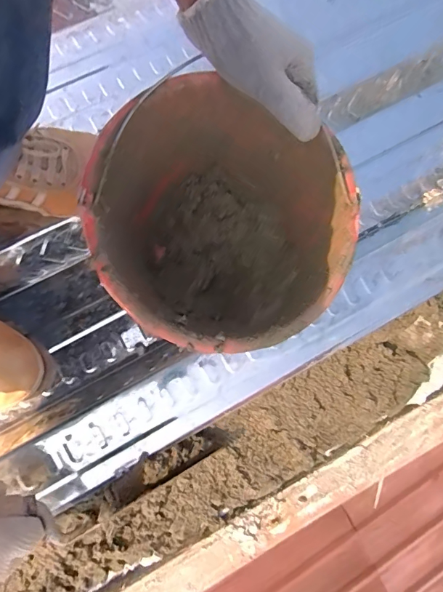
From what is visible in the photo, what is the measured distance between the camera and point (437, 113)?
581mm

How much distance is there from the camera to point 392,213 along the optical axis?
0.549 metres

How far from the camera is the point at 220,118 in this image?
431 mm

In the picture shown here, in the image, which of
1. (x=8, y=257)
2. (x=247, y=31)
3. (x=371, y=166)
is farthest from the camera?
(x=371, y=166)

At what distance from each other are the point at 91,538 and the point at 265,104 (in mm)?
464

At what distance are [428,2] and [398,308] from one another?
440 millimetres

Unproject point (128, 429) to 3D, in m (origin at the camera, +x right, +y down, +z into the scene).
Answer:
(-0.096, 0.139, 0.426)

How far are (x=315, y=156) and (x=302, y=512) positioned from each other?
393mm

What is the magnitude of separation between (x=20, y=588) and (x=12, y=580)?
12 mm

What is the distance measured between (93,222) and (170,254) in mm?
163

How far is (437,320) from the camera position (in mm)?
518

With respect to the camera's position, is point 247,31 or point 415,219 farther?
point 415,219

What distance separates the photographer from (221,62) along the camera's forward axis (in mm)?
348

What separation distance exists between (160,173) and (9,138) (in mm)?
151

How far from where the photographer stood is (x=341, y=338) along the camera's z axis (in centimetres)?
46.6

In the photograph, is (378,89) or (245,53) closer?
(245,53)

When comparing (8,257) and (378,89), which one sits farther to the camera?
(378,89)

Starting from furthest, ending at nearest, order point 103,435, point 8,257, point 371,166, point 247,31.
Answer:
point 371,166 → point 8,257 → point 103,435 → point 247,31

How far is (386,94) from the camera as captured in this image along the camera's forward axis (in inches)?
22.58

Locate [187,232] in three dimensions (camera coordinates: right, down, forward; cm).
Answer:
(-4.1, -7.7, 50.0)

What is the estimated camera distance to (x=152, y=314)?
0.351 metres

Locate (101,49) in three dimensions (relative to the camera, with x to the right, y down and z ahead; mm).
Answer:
(-175, -359, 596)

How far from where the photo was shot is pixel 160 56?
59.0 centimetres
